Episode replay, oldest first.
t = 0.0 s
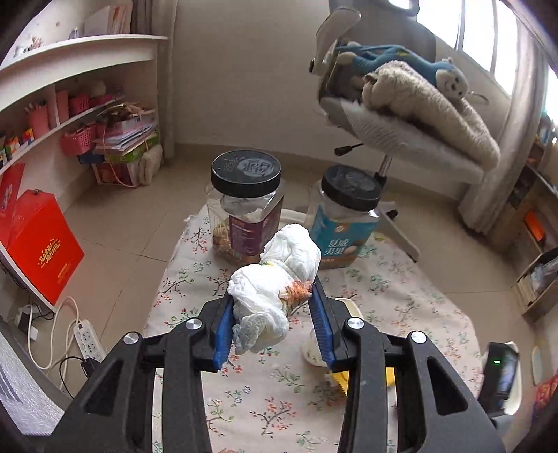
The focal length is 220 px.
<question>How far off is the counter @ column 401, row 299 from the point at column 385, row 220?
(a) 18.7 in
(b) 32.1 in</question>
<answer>(a)</answer>
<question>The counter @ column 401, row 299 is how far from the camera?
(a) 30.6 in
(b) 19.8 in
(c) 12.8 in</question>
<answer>(c)</answer>
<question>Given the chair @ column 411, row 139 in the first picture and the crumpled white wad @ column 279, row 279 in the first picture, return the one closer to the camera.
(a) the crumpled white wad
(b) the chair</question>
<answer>(a)</answer>
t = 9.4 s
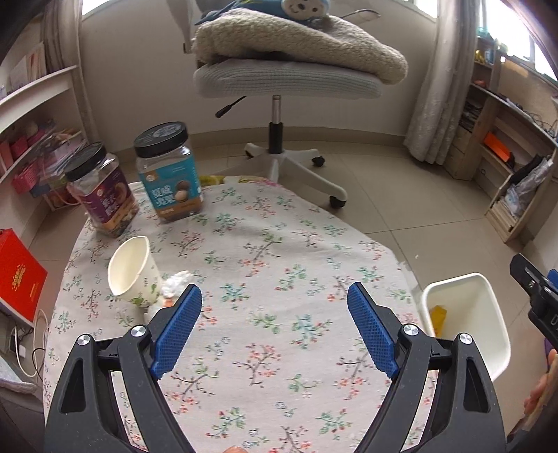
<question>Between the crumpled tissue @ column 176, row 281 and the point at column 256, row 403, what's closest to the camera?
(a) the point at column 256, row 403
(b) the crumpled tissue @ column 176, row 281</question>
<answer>(a)</answer>
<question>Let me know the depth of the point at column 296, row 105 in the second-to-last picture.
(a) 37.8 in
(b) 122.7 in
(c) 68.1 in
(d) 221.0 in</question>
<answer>(a)</answer>
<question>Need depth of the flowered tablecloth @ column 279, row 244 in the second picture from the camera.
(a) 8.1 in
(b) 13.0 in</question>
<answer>(b)</answer>
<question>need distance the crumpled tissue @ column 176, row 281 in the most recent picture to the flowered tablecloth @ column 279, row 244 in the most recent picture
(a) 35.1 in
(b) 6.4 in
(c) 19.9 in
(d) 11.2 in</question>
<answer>(b)</answer>
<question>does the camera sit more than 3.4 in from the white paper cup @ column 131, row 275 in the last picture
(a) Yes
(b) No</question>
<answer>(a)</answer>
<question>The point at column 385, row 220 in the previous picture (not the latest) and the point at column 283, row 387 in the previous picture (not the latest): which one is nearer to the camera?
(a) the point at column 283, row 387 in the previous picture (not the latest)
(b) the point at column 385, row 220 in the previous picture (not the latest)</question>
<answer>(a)</answer>
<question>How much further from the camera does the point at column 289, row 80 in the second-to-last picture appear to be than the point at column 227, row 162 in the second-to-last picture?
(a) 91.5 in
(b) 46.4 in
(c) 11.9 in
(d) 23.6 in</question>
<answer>(d)</answer>
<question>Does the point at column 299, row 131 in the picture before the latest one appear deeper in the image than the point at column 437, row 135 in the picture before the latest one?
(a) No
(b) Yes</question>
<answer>(b)</answer>
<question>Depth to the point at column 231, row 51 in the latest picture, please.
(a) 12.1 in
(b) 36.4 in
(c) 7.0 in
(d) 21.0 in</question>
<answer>(a)</answer>
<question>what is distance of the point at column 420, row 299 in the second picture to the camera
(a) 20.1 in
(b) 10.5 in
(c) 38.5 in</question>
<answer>(b)</answer>
